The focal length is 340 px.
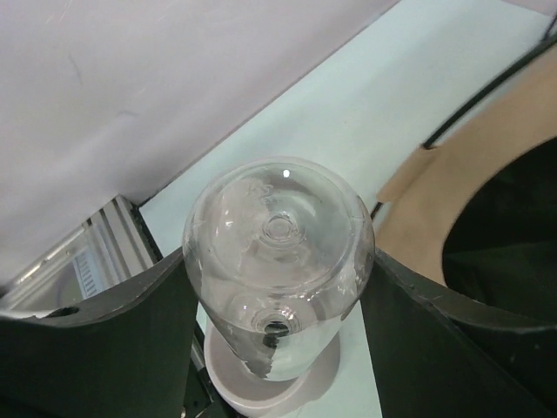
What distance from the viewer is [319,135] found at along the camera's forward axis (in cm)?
55.5

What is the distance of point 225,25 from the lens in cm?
54.8

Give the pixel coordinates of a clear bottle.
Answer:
[278, 252]

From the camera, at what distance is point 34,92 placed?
18.20 inches

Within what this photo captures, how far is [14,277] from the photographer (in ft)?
2.067

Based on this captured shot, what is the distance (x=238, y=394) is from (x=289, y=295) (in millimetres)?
324

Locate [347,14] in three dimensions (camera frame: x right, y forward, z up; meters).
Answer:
(0.128, 0.663, 0.386)

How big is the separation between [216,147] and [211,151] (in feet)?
0.033

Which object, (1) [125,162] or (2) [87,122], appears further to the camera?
(1) [125,162]

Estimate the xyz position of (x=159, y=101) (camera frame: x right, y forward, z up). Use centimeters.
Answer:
(-20.6, 56.9, 18.4)

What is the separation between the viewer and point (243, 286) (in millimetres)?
108

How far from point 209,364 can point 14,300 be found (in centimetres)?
45.5

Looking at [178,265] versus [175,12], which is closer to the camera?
[178,265]

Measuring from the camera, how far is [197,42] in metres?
0.541

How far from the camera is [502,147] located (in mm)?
213

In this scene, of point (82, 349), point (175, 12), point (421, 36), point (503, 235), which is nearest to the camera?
point (82, 349)

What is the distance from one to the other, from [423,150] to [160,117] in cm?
48.4

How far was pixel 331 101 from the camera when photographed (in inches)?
22.84
